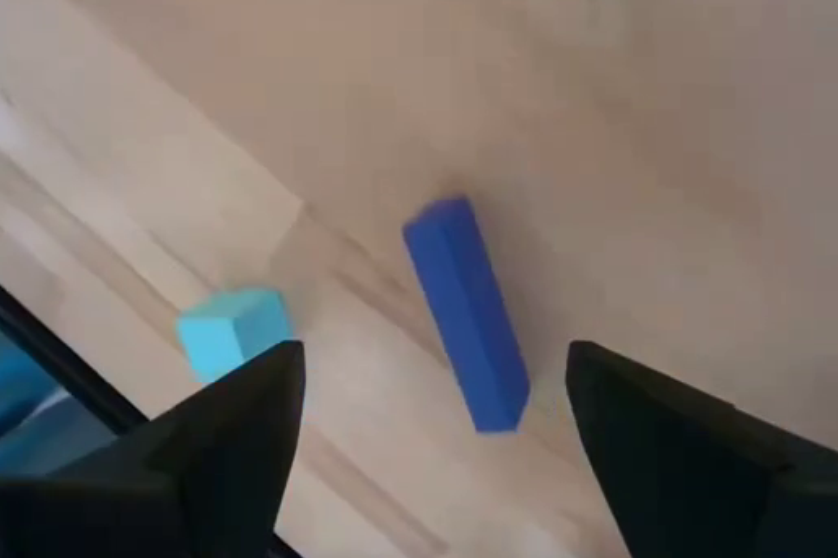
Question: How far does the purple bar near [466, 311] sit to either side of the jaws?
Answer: Right: 1.0 cm.

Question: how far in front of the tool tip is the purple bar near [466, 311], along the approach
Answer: 4.5 cm.

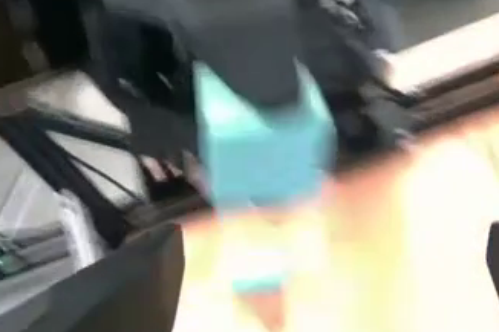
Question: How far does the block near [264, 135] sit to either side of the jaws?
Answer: Left: 1.8 cm.

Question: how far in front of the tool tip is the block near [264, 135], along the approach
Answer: 2.5 cm.

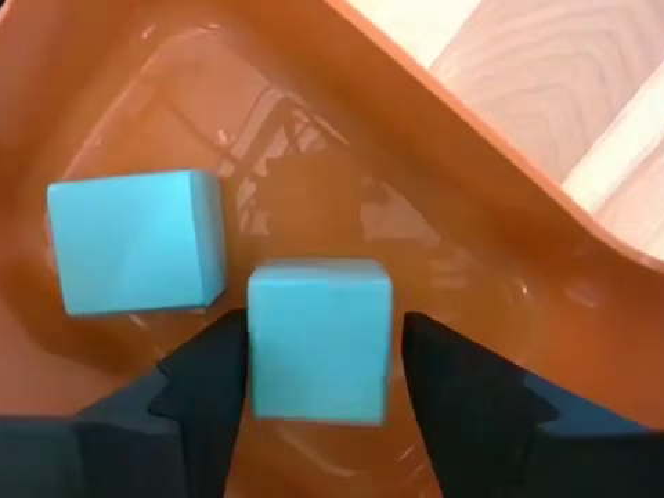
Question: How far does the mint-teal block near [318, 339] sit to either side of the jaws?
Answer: Left: 0.3 cm.

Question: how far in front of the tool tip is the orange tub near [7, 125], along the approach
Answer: 1.7 cm.

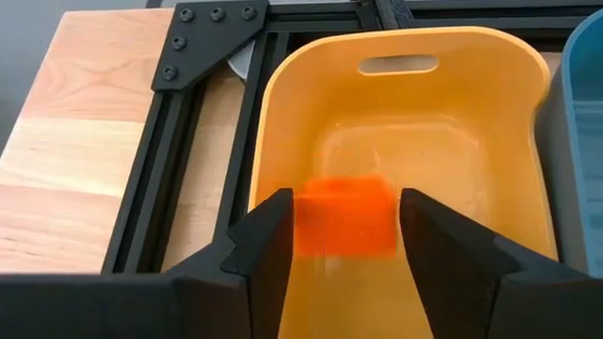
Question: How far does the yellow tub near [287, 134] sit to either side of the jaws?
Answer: Left: 2.1 cm.

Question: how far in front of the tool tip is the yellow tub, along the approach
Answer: 5.4 cm.

